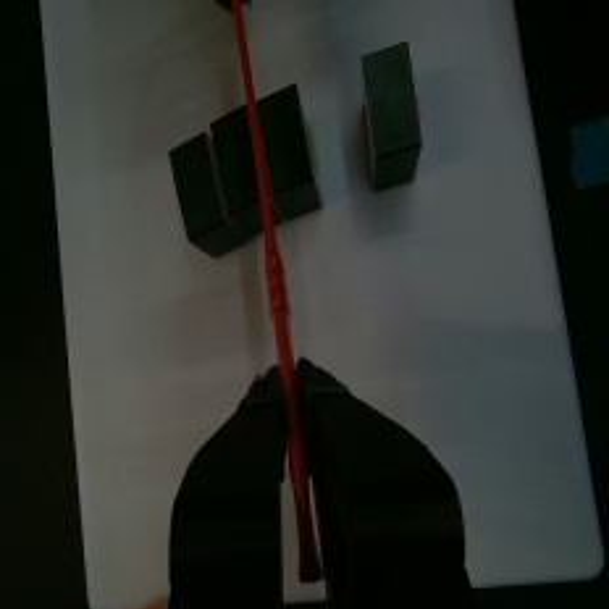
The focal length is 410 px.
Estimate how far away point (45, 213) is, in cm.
24.9
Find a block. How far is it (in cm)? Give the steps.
Position in the image: (389, 103)
Opposite edges: (367, 119), (419, 113)
Span in pixels = sqrt((419 - 367)**2 + (119 - 113)**2) = 52 px
Real span ~ 2.1 cm
Depth = focal length * real span / span in pixels = 410 * 2.1 / 52 = 16.6 cm
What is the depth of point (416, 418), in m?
0.19
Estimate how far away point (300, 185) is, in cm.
17.6
